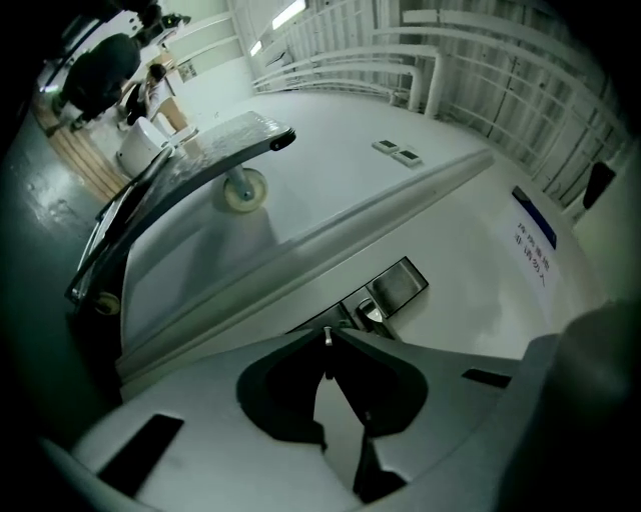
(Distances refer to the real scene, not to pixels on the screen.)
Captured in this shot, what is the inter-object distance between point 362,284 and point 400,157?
50.0 centimetres

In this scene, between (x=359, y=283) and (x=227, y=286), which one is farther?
(x=227, y=286)

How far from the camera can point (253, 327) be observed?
249mm

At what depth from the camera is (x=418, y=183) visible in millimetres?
362

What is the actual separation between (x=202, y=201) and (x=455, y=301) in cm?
85.3

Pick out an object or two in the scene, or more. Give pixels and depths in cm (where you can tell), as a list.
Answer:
- lock plate (393, 292): 23.7 cm
- small metal key (328, 336)

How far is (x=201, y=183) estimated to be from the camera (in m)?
0.250

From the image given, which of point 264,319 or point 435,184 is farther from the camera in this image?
point 435,184

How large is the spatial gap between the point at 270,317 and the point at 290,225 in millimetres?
225

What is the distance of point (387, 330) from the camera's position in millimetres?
164

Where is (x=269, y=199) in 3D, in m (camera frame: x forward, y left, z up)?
(0.438, 0.163, 0.171)

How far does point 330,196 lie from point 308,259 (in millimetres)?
207

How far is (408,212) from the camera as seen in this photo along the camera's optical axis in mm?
321

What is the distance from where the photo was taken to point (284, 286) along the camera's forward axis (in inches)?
11.17

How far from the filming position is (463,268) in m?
0.243

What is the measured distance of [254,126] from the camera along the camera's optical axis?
33.3 centimetres

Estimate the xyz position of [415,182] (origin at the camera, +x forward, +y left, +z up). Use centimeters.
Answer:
(36.5, -26.0, 20.5)
